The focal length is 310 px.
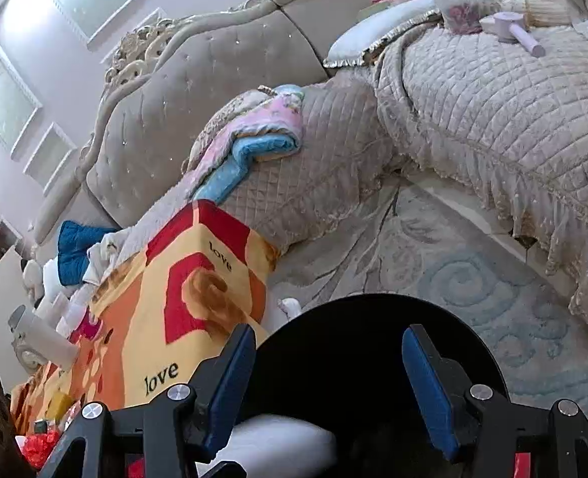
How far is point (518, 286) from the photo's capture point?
0.559 m

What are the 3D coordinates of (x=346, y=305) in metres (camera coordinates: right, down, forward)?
(0.038, 0.048, 0.219)

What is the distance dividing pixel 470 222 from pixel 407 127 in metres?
0.349

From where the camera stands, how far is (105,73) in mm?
1384

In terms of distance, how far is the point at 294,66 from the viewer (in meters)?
1.428

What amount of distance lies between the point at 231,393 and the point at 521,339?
2.085 feet

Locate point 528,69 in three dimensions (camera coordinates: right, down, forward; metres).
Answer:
(0.409, -0.315, 0.378)

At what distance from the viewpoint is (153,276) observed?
18.08 inches

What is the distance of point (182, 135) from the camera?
1.471 meters

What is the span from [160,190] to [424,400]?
173.2 centimetres

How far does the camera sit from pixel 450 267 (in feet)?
2.367

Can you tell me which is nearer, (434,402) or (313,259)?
(434,402)

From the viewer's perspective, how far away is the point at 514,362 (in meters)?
0.462

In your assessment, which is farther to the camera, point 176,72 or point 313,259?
point 176,72

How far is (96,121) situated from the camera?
4.928 ft

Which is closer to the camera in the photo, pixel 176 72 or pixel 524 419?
pixel 524 419

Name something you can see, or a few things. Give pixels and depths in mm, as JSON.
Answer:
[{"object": "pale patterned rug", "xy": [548, 323], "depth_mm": 457}]

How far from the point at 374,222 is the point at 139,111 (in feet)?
4.275
